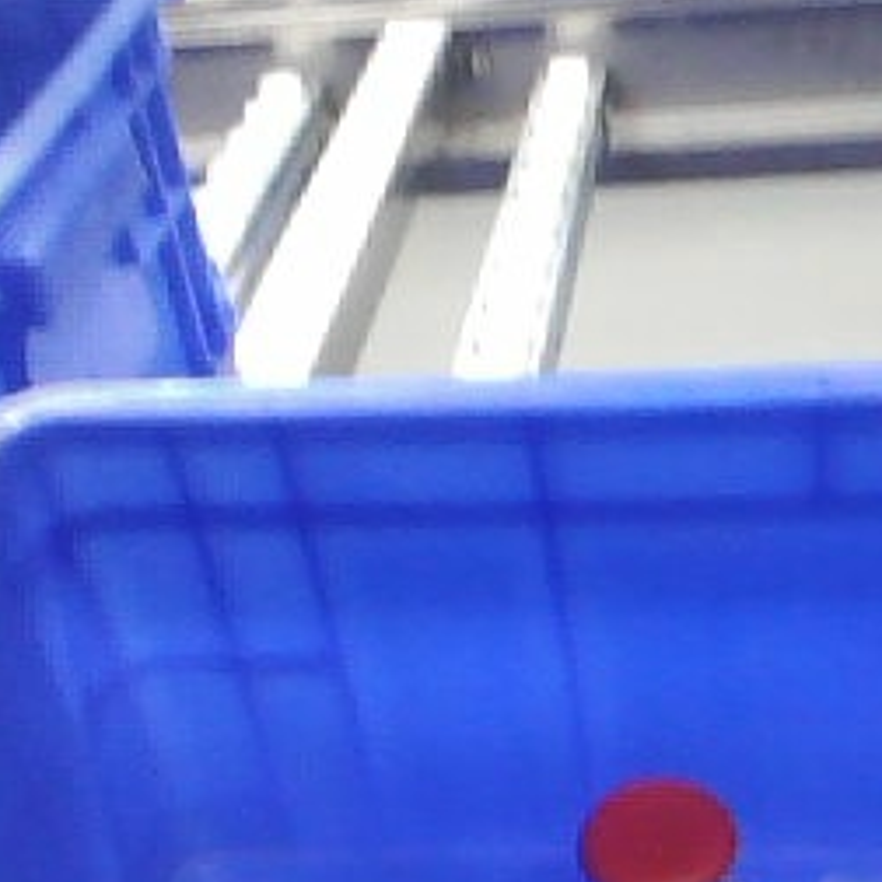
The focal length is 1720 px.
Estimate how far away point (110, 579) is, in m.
0.461
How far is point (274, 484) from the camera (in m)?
0.438
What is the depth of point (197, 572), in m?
0.458
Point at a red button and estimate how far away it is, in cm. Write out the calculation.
Pixel: (656, 838)
Endpoints: (582, 841), (736, 841)
Size in pixels = 736 − 582 = 154 px
True size ≈ 3.7 cm
Distance from the camera = focal length × true size ÷ size in pixels = 1720 × 3.7 ÷ 154 = 41.3 cm
